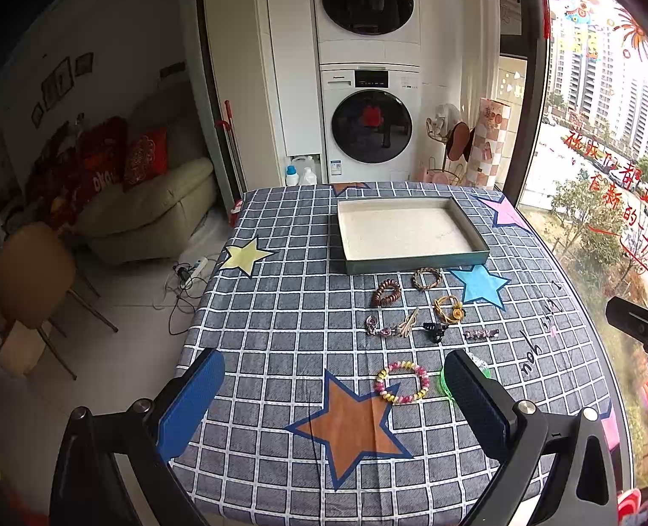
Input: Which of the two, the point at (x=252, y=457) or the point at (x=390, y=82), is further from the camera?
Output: The point at (x=390, y=82).
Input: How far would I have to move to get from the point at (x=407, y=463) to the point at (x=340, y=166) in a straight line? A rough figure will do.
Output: Roughly 1.7 metres.
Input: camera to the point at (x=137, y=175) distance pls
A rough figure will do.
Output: Roughly 1.3 metres.
